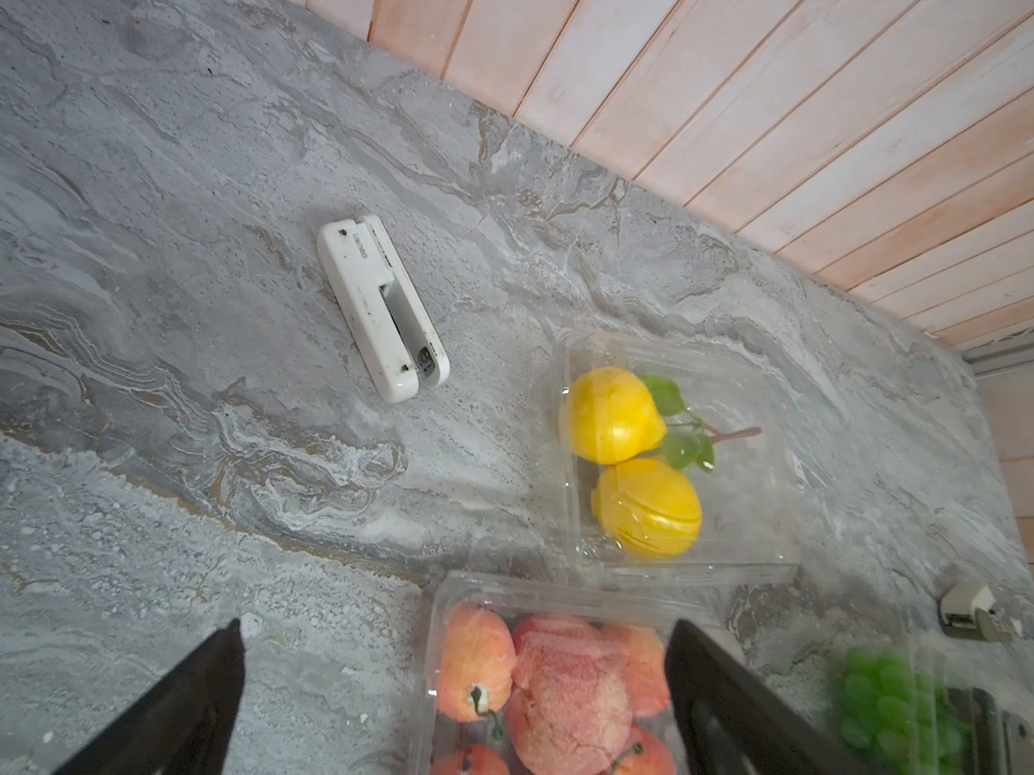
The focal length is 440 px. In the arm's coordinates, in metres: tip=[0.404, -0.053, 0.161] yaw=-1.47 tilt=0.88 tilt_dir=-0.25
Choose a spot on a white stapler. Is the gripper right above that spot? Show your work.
White stapler: at (380, 302)
Where the gripper would land: (343, 595)
Gap right in the image ~ 0.004 m
Gap up in the image ~ 0.144 m
Image right, in the arm's axes = (cos(yaw), sin(yaw)) = (cos(-1.47), sin(-1.47)) = (0.101, -0.995)
Image up, in the arm's axes = (-sin(yaw), cos(yaw)) = (0.995, 0.101)
Move = gap right * image right + gap up * image up = 0.004 * (0.101, -0.995) + 0.144 * (0.995, 0.101) = (0.144, 0.011) m
Goal = tip + move = (0.404, -0.053) + (0.144, 0.011) = (0.548, -0.042) m
Distance to move = sqrt(0.144**2 + 0.011**2) = 0.144 m
Lined up (within 0.02 m)? 0.144 >= 0.02, so no
